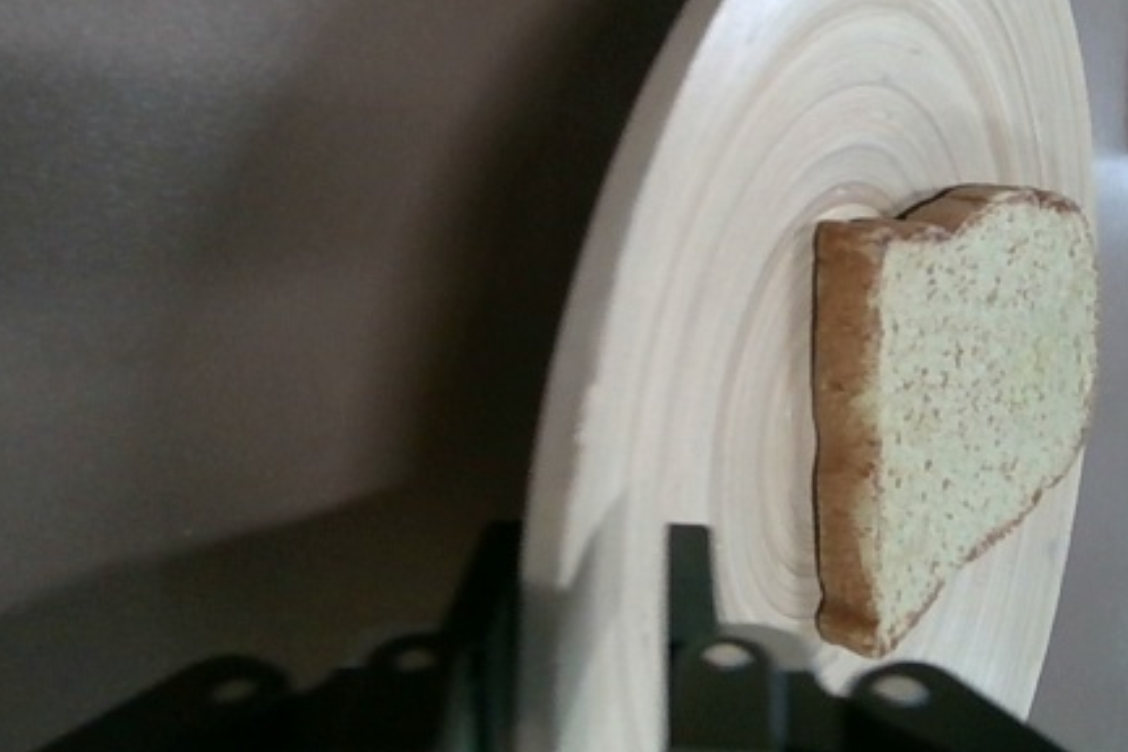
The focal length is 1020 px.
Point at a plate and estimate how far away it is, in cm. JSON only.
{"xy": [862, 69], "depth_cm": 25.2}
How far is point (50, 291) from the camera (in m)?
0.132
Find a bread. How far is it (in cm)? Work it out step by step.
Position in the image: (964, 385)
Edge pixels: (954, 189), (954, 578)
Span in pixels = 578 - 189 = 389 px
Actual span ≈ 11.4 cm
Distance from the camera = focal length * actual span / span in pixels = 1020 * 11.4 / 389 = 29.9 cm
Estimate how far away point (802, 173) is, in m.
0.243
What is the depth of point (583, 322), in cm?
14.0
